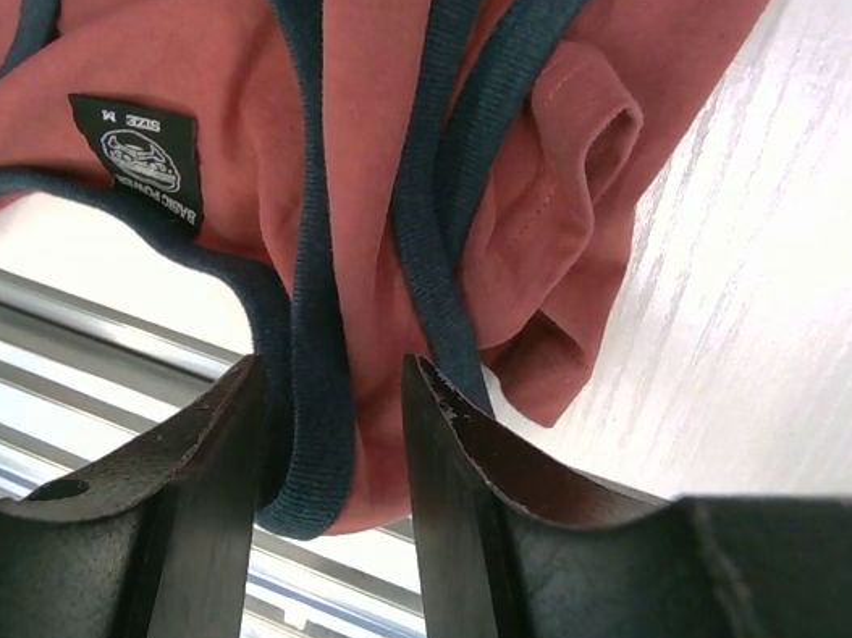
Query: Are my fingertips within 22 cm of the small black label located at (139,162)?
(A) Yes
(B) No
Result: A
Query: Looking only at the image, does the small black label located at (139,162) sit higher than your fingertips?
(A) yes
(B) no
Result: A
